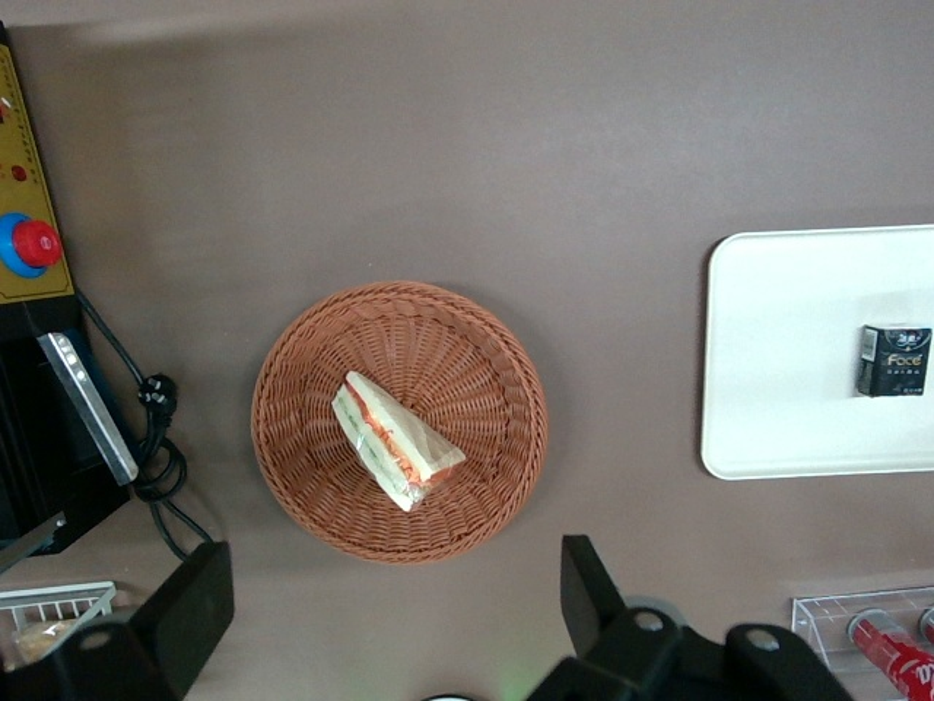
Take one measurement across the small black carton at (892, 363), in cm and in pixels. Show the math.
Actual size ≈ 7.1 cm
Edge pixels: (891, 396), (895, 327)
Size in the image = sqrt((895 - 891)^2 + (396 - 327)^2) = 69 px
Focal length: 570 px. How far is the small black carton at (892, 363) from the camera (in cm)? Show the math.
Distance = focal length * actual size / size in the image = 570 * 7.1 / 69 = 58.7 cm
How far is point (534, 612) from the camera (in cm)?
66.5
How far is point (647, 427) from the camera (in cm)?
61.6
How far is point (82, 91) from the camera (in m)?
0.547
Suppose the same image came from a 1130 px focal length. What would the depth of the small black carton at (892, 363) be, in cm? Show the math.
Distance = focal length * actual size / size in the image = 1130 * 7.1 / 69 = 116.3 cm
